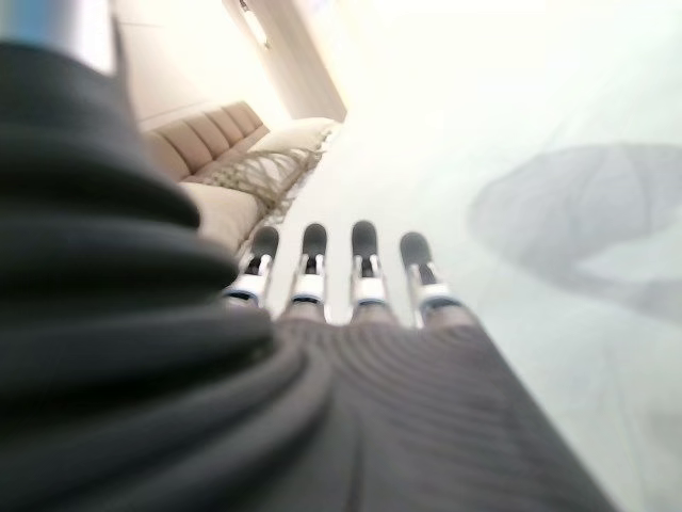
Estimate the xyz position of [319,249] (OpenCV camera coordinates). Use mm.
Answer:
(3, -1, 140)

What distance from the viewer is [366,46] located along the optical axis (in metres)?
2.55

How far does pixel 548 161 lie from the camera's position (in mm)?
260

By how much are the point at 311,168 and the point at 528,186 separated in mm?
930

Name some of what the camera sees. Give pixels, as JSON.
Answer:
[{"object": "padded headboard", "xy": [201, 138]}]

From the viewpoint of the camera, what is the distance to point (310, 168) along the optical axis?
1.13 meters

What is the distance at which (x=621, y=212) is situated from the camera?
0.632 ft

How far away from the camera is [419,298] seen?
111 millimetres

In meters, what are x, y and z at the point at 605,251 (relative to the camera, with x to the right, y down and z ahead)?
(0.173, 0.001, 0.184)

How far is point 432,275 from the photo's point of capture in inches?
4.67

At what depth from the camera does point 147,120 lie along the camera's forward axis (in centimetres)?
131.8

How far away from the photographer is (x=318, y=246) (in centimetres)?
14.2
